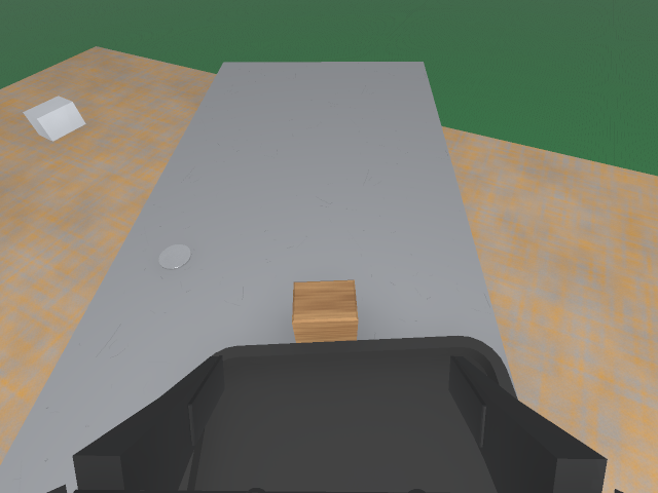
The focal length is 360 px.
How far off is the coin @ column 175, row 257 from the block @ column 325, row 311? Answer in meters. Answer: Around 0.139 metres.
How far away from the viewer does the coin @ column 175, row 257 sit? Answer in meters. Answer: Roughly 0.278 metres from the viewpoint.
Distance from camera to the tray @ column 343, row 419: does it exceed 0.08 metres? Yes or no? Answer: Yes
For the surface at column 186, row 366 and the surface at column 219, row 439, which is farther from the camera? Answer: I'd go with the surface at column 186, row 366.
